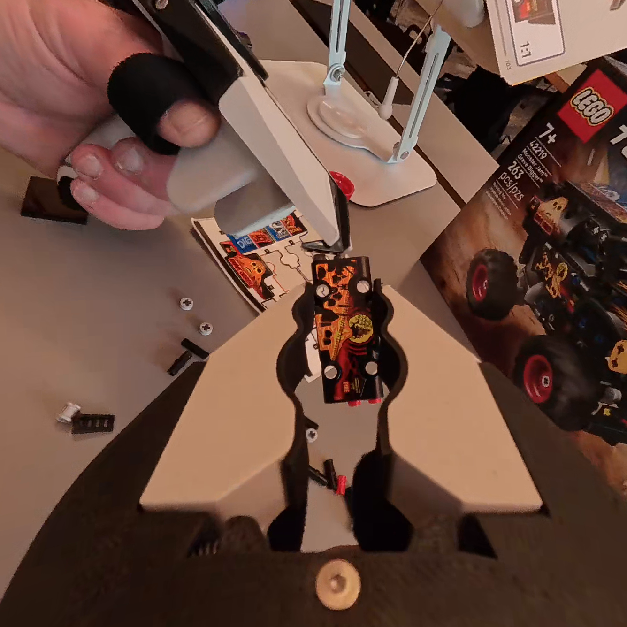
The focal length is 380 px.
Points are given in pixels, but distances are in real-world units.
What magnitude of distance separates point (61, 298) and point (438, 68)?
339 millimetres

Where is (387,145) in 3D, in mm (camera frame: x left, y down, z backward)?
(-90, -198, -446)

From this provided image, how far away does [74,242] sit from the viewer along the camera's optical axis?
24.3 cm

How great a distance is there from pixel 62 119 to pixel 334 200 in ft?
0.477

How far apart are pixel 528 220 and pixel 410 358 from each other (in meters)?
0.230

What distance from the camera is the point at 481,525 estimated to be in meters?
0.058

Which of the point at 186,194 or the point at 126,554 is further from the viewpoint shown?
the point at 186,194

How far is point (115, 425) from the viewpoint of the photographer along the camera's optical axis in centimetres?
19.6

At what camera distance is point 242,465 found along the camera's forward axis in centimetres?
6.9

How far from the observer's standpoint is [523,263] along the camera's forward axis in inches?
10.68

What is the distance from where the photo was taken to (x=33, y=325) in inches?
8.20

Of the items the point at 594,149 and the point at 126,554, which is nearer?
the point at 126,554

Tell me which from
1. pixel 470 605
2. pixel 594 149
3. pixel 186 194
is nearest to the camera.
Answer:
pixel 470 605

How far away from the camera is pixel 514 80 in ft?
0.701

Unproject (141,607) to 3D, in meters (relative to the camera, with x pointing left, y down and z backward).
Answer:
(0.021, 0.037, -0.048)

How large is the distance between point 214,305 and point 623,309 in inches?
10.21

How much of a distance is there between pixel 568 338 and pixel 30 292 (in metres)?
0.333

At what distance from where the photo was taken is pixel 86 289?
0.750ft

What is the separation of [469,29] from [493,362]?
9.62 inches

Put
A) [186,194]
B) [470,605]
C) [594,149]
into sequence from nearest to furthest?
[470,605]
[186,194]
[594,149]

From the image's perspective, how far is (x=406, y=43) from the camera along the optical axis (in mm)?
2237

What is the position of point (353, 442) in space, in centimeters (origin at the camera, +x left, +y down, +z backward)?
(-2.6, 8.2, -23.4)
